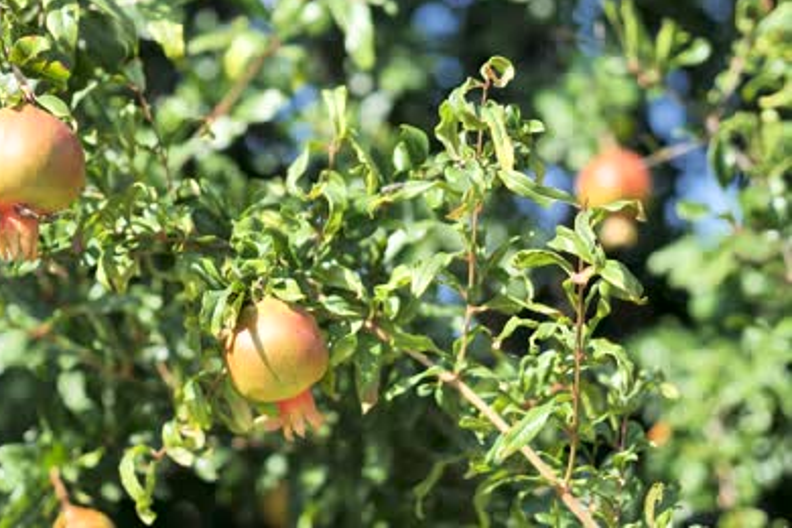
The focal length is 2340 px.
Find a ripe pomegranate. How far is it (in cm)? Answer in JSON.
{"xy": [23, 173], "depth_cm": 149.9}
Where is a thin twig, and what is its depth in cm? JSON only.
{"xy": [472, 250], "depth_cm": 166.1}
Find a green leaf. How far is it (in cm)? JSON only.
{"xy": [533, 187], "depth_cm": 154.9}
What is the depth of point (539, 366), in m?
1.722
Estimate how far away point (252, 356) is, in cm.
155.3
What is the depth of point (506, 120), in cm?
158.2
